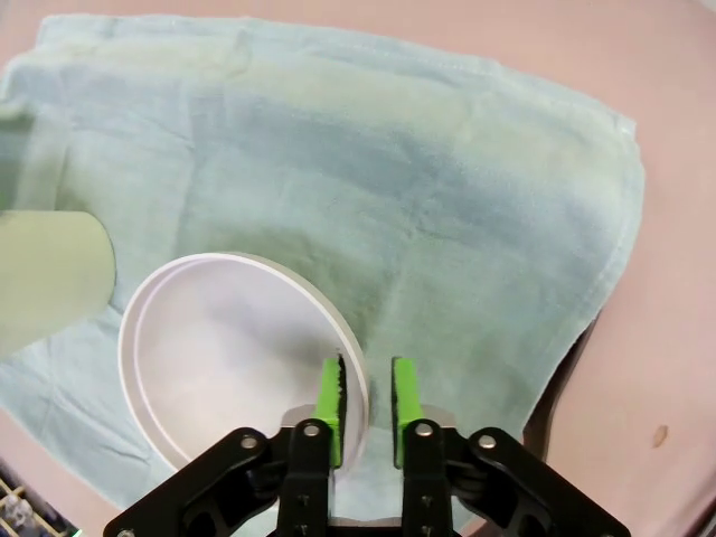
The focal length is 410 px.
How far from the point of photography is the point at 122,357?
6.12 inches

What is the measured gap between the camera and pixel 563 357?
0.153m

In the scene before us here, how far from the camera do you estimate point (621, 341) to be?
175 millimetres

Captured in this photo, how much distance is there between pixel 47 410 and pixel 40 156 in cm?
19.6

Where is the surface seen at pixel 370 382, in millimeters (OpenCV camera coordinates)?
(4, 51, 191)

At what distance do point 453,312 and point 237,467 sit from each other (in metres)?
0.118

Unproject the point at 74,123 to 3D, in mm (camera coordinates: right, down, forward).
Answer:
(-185, -98, 201)

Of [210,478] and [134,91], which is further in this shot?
[134,91]

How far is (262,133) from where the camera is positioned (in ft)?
0.576

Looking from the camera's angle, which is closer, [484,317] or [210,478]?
[210,478]

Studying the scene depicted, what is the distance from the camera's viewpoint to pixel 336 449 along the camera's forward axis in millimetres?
103

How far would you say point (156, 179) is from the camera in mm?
197

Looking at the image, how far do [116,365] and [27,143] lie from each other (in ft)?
0.581

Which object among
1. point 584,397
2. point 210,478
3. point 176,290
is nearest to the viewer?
point 210,478

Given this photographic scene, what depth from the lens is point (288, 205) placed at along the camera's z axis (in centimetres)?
18.5

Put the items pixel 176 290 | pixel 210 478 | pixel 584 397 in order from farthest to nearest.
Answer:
1. pixel 584 397
2. pixel 176 290
3. pixel 210 478

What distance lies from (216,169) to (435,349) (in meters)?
0.138

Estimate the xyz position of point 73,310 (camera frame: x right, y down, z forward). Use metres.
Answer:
(-0.159, 0.018, 0.183)

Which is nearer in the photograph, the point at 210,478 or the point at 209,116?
the point at 210,478

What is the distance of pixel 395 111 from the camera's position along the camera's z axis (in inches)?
6.77

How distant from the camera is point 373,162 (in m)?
0.167

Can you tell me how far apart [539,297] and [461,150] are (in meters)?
0.070
